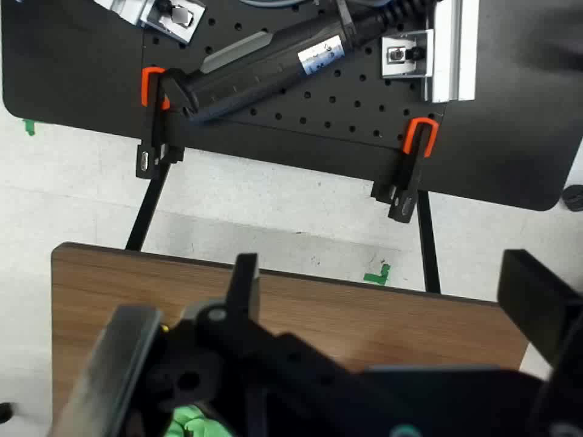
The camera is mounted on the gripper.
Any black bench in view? Yes.
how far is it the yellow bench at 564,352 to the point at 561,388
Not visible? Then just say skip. skip
